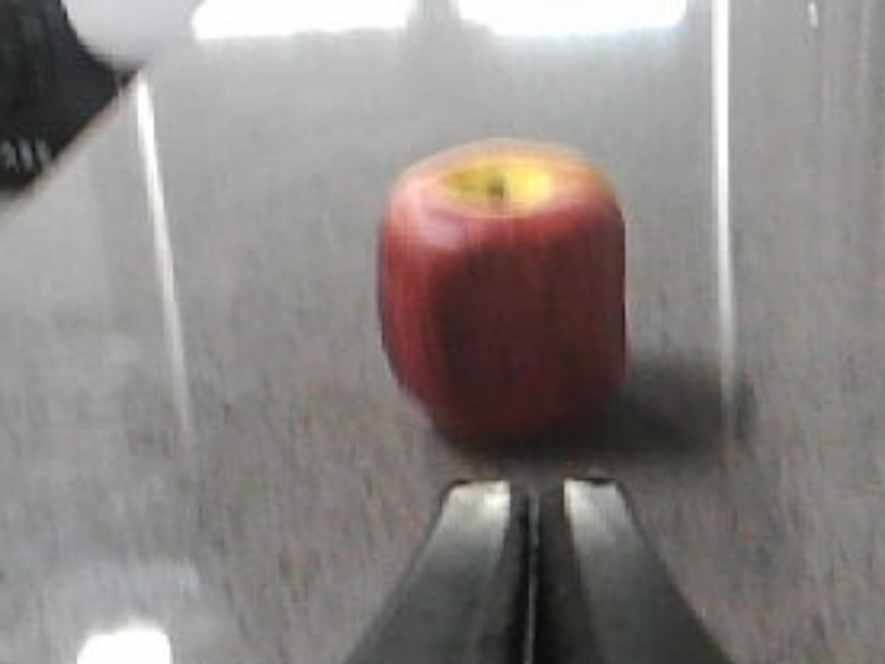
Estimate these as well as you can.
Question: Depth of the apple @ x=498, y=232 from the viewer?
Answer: 400 mm

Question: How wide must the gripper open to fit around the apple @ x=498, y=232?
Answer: 64 mm

